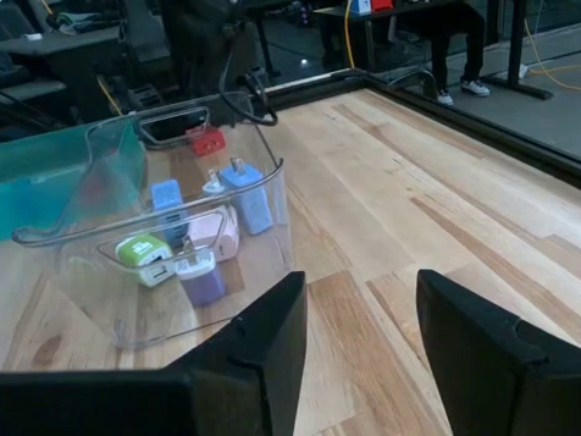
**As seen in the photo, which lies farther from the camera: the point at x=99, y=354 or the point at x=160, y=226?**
the point at x=99, y=354

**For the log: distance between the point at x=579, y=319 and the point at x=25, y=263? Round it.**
51 cm

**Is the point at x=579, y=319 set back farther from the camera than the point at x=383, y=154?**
no

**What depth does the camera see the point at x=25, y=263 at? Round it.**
44 cm

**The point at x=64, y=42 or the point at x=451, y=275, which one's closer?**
the point at x=451, y=275

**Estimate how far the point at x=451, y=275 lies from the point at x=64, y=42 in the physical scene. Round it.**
129 cm

